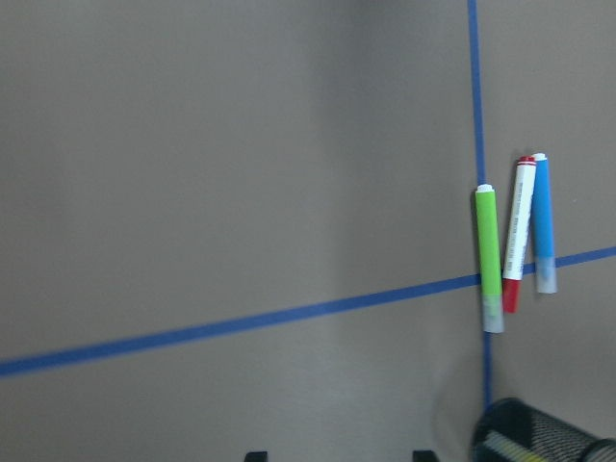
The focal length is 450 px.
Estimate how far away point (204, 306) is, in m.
0.300
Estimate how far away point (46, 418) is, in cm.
26.5
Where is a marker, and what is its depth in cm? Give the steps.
Position in the image: (525, 170)
Edges: (508, 312), (527, 156)
Size in pixels = √((527 - 508)² + (312 - 156)²) = 157 px
Physical size ≈ 14.3 cm
Depth = focal length × physical size / size in pixels = 450 × 14.3 / 157 = 41.0 cm
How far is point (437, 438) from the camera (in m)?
0.394
